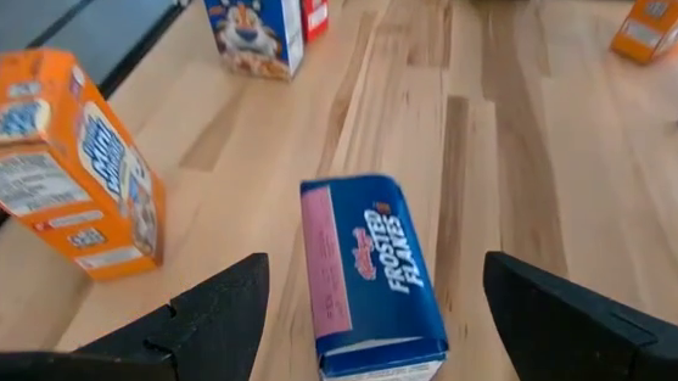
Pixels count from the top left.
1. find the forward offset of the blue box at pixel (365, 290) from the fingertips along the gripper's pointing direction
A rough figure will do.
Something like 0.01 metres.
